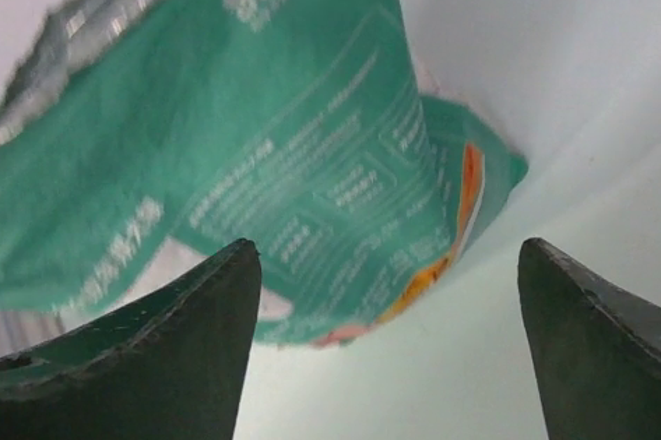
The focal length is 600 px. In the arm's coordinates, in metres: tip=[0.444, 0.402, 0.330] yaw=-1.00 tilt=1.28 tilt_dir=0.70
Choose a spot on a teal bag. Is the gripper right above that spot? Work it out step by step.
Teal bag: at (217, 115)
Going straight down, the gripper lands at: (576, 350)
Error right in the picture ~ -0.077 m
Error up in the picture ~ 0.064 m
Picture right, in the arm's axes = (cos(yaw), sin(yaw)) = (cos(-1.00), sin(-1.00)) = (0.540, -0.841)
Picture up, in the arm's axes = (-sin(yaw), cos(yaw)) = (0.841, 0.540)
Move = error right * picture right + error up * picture up = -0.077 * (0.540, -0.841) + 0.064 * (0.841, 0.540) = (0.012, 0.099) m
Target = tip + move = (0.444, 0.402) + (0.012, 0.099) = (0.456, 0.501) m
Distance to move = sqrt(0.012**2 + 0.099**2) = 0.100 m
Lined up (within 0.02 m)? 0.100 >= 0.02, so no
